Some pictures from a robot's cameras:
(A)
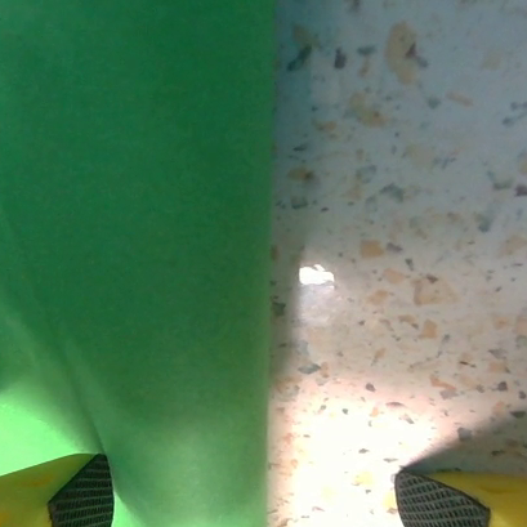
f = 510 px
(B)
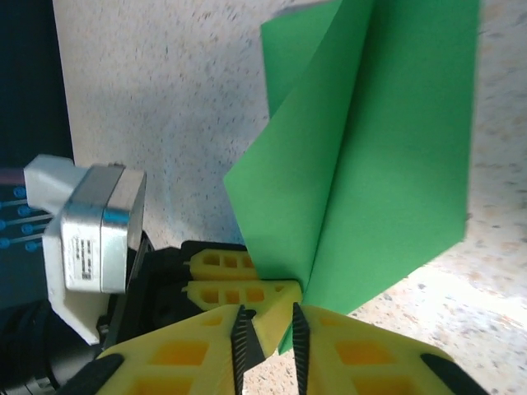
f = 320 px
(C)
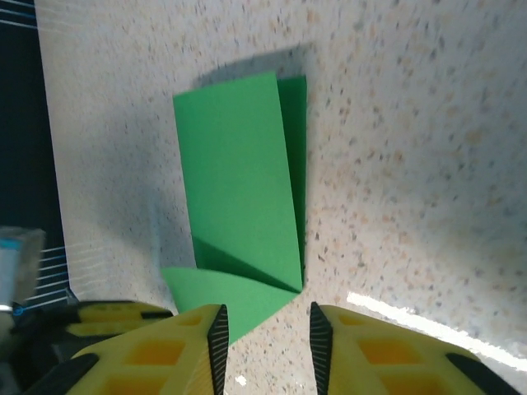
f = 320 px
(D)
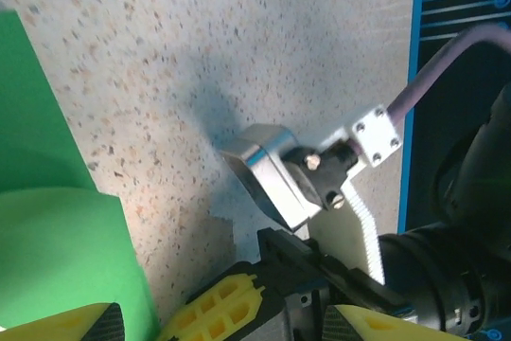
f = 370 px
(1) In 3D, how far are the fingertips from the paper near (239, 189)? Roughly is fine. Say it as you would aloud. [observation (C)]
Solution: nine centimetres
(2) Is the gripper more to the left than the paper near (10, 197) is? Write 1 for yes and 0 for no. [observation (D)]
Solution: 0
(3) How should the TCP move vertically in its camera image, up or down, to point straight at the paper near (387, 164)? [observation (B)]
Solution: up
